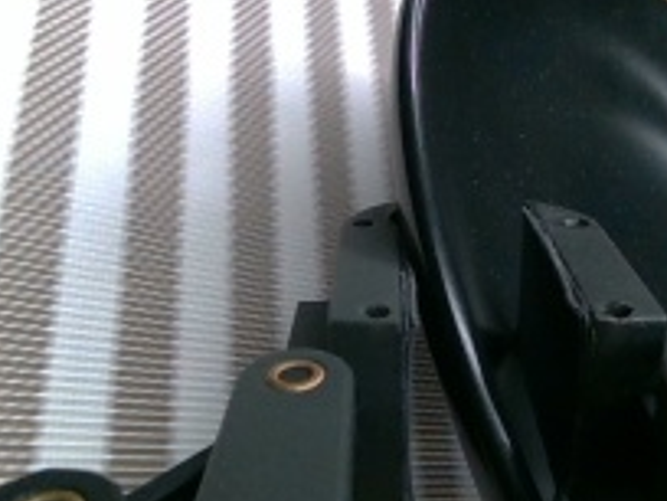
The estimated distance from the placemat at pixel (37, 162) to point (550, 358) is 111 millimeters.
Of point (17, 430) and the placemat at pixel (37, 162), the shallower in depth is point (17, 430).
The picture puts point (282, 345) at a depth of 160 millimeters.
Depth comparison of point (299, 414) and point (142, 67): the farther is point (142, 67).
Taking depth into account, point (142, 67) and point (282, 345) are 74 millimeters apart.
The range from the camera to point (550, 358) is 83 millimeters.
